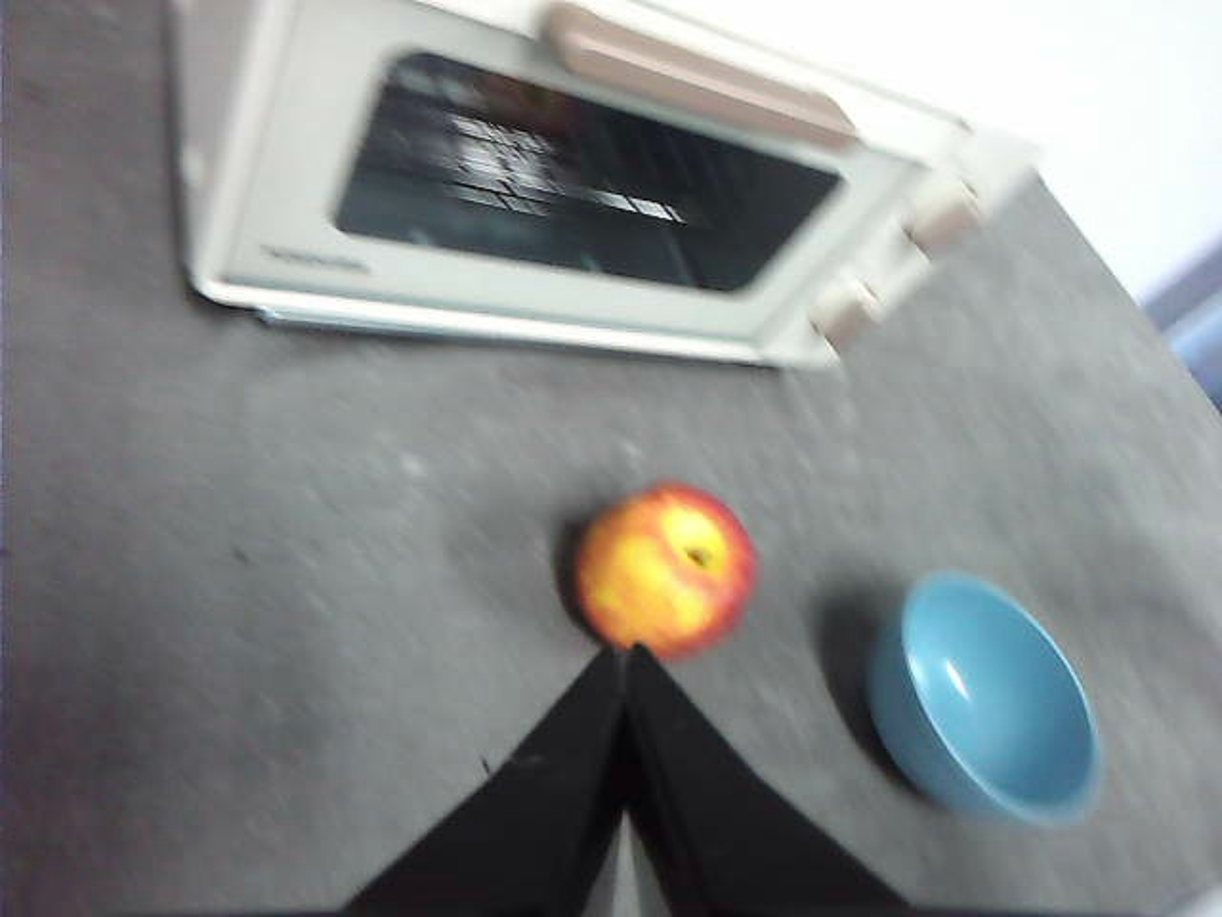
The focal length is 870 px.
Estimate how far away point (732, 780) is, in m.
0.083
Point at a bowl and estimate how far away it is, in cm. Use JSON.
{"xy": [982, 715], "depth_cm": 47.1}
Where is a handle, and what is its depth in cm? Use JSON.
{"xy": [600, 48], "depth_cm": 29.7}
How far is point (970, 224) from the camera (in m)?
0.443
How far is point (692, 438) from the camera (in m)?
0.504
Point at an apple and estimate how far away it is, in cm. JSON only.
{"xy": [669, 554], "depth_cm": 35.7}
